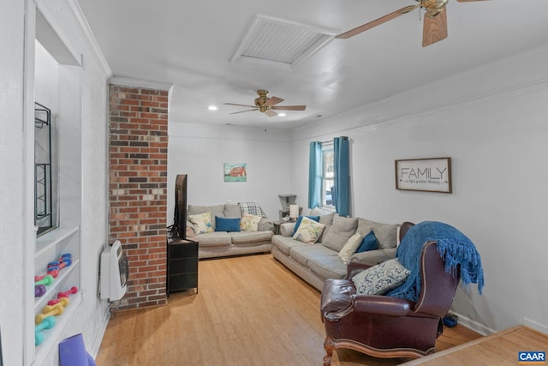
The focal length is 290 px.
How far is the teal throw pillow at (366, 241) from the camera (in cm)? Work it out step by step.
Opposite edges: (357, 247), (379, 247)
Real span ≈ 26.4 cm
Span in the image = 379 − 357 = 22 px
Distance from the camera = focal length × real span / span in the image = 290 × 26.4 / 22 = 348.0 cm
